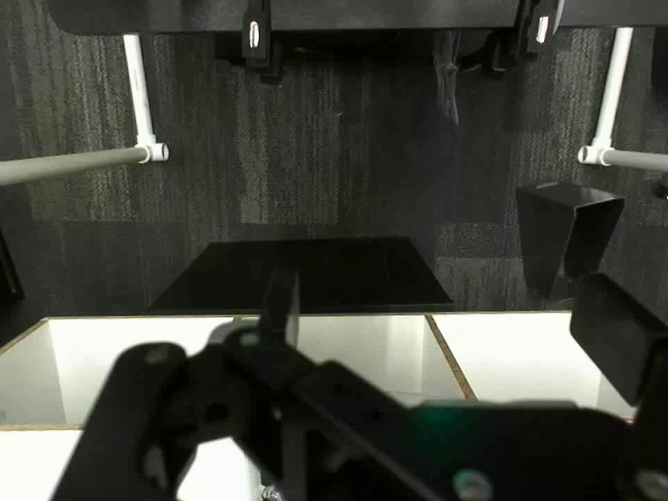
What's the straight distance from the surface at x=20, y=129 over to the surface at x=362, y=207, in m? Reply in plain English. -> Straight-line distance, the surface at x=20, y=129 to the surface at x=362, y=207: 0.83 m.
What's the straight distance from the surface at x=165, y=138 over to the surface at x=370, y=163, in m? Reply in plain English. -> Straight-line distance, the surface at x=165, y=138 to the surface at x=370, y=163: 0.49 m.
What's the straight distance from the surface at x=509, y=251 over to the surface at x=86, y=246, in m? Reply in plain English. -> Straight-line distance, the surface at x=509, y=251 to the surface at x=86, y=246: 1.07 m.
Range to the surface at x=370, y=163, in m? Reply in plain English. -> The surface at x=370, y=163 appears at a camera distance of 1.25 m.
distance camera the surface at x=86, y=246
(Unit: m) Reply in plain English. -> The surface at x=86, y=246 appears at a camera distance of 1.29 m.
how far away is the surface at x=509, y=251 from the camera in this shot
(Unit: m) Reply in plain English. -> From where the picture was taken, the surface at x=509, y=251 is about 1.31 m away.
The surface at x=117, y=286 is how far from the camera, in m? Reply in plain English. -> The distance between the camera and the surface at x=117, y=286 comes out to 1.32 m.
